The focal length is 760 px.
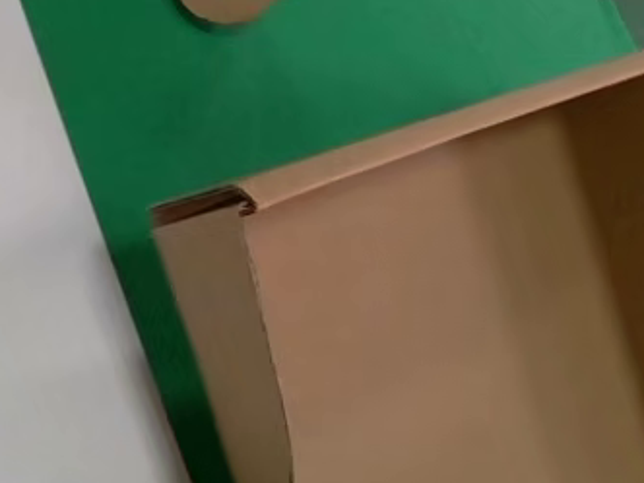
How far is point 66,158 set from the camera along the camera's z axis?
20.5 cm

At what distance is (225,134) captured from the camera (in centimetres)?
24.4

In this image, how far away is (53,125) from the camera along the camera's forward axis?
0.678 feet

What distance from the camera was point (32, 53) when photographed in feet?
0.693

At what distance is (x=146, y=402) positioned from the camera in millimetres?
189

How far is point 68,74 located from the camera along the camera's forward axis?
0.214 m

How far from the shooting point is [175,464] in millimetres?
187

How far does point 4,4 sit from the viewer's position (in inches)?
8.32

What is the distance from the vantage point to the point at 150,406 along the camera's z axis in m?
0.189
